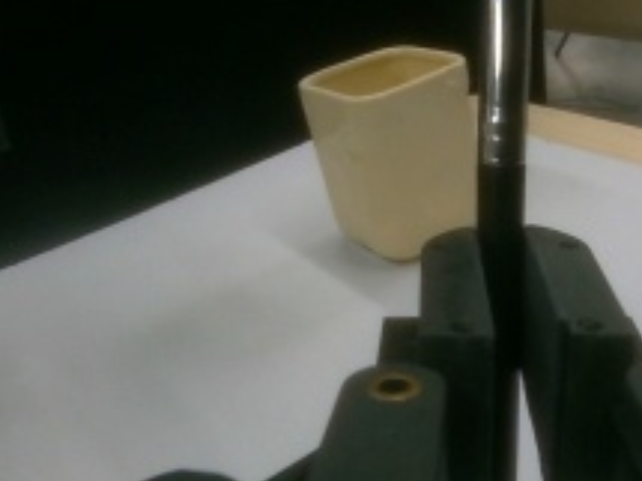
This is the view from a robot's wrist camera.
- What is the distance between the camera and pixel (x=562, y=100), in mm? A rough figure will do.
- Close to 2196 millimetres.
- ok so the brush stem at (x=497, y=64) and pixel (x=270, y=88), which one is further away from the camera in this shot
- That would be pixel (x=270, y=88).
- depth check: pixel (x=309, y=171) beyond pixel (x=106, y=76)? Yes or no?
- No
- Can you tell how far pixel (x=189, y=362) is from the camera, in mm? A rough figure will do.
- The depth is 355 millimetres.
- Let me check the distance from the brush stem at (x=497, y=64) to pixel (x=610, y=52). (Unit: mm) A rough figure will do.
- Estimated: 2516 millimetres.
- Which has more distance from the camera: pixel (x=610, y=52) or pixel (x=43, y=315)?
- The farther one is pixel (x=610, y=52).
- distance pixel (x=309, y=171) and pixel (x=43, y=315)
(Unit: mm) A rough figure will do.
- About 215 millimetres.
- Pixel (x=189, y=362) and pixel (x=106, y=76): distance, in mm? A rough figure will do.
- My estimate is 413 millimetres.
